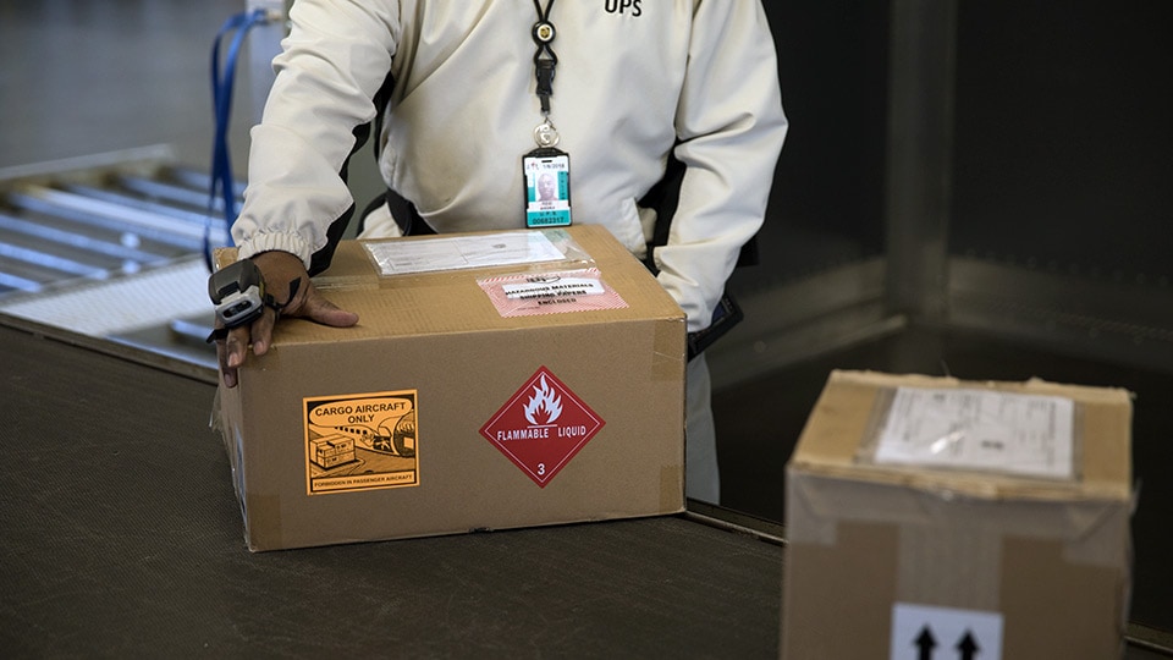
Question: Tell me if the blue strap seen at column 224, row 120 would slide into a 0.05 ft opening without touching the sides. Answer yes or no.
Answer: No.

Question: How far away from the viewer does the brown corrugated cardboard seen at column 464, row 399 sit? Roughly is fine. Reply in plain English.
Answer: Along the camera's viewing axis, the brown corrugated cardboard seen at column 464, row 399 is 8 ft out.

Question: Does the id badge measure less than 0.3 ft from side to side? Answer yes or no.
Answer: Yes.

